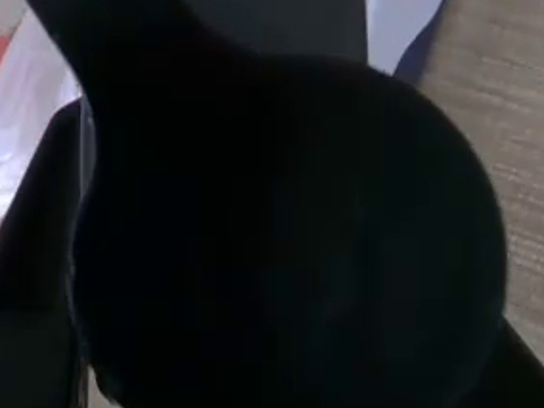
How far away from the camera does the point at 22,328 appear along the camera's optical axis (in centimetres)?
7.8

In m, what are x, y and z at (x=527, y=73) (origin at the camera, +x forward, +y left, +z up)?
(0.181, -0.067, 0.035)

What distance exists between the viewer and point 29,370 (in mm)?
74

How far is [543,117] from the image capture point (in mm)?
181

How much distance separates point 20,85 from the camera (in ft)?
0.649

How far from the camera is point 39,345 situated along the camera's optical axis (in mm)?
77

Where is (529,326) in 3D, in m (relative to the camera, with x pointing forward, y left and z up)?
(0.189, -0.067, -0.032)

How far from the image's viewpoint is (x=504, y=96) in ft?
0.604

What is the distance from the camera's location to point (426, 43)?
7.50 inches

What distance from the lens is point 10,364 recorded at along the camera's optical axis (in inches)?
2.93

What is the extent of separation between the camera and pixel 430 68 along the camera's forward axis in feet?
0.631
